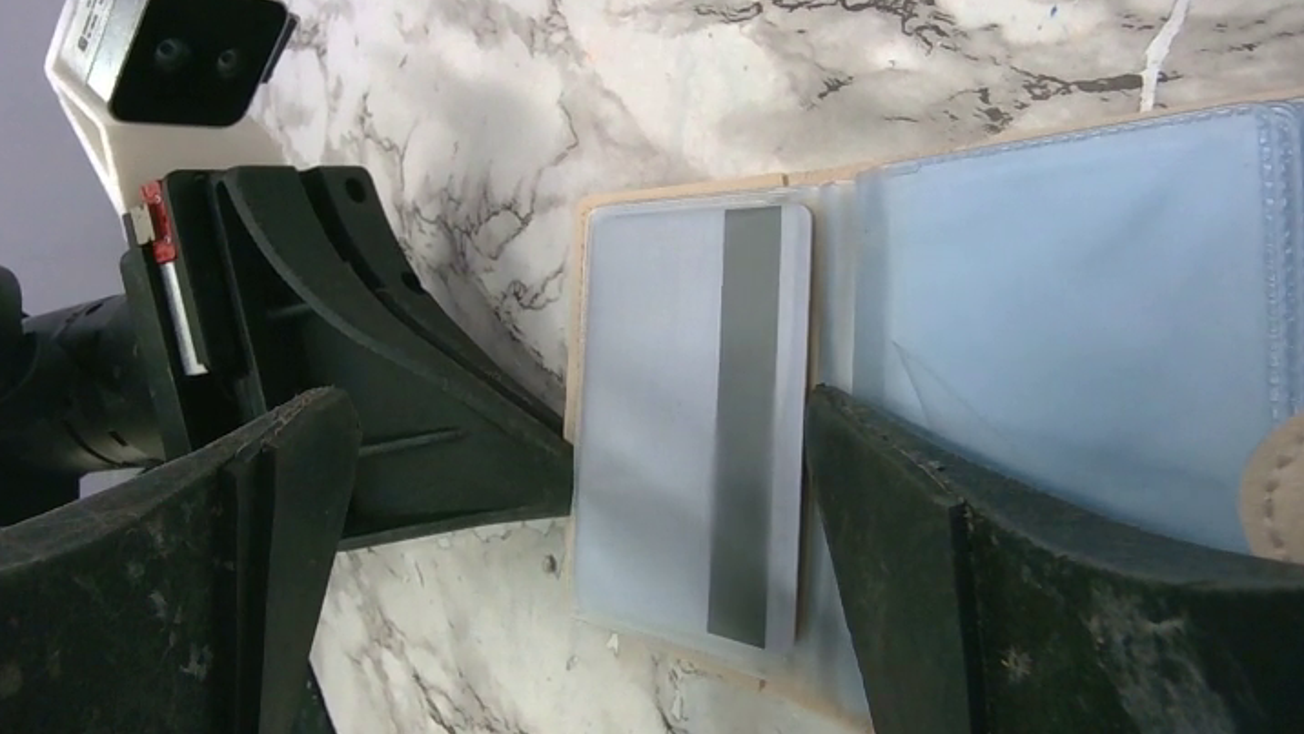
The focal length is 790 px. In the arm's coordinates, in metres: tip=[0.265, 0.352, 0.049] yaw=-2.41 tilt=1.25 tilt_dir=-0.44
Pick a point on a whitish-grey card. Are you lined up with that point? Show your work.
Whitish-grey card: at (703, 428)
Spot straight below the gripper: (682, 410)
Offset right in the picture ~ 0.004 m
Offset up in the picture ~ -0.004 m
Picture right, in the arm's axes = (cos(yaw), sin(yaw)) = (cos(-2.41), sin(-2.41)) = (-0.744, -0.668)
Picture up, in the arm's axes = (-sin(yaw), cos(yaw)) = (0.668, -0.744)
Move = offset right * picture right + offset up * picture up = 0.004 * (-0.744, -0.668) + (-0.004) * (0.668, -0.744) = (-0.006, 0.000) m
Target = tip + move = (0.265, 0.352) + (-0.006, 0.000) = (0.259, 0.352) m
Length of the move = sqrt((-0.006)**2 + 0.000**2) = 0.006 m
Lined up (within 0.02 m)? 0.006 < 0.02, so yes
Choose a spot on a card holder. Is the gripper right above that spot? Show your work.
Card holder: at (1104, 283)
Spot straight below the gripper: (682, 410)
Offset right in the picture ~ 0.081 m
Offset up in the picture ~ 0.013 m
Picture right, in the arm's axes = (cos(yaw), sin(yaw)) = (cos(-2.41), sin(-2.41)) = (-0.744, -0.668)
Picture up, in the arm's axes = (-sin(yaw), cos(yaw)) = (0.668, -0.744)
Move = offset right * picture right + offset up * picture up = 0.081 * (-0.744, -0.668) + 0.013 * (0.668, -0.744) = (-0.052, -0.064) m
Target = tip + move = (0.265, 0.352) + (-0.052, -0.064) = (0.213, 0.288) m
Length of the move = sqrt((-0.052)**2 + (-0.064)**2) = 0.082 m
Lined up (within 0.02 m)? 0.082 >= 0.02, so no
